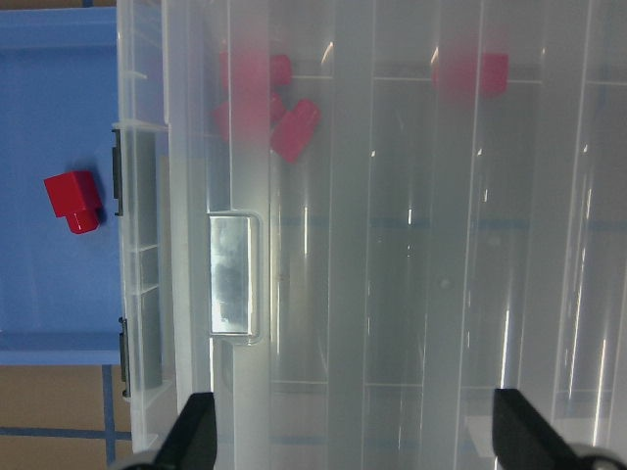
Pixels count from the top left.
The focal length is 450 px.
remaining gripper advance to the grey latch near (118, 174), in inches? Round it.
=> 5 in
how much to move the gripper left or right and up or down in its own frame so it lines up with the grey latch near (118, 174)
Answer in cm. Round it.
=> Left by 13 cm, then up by 8 cm
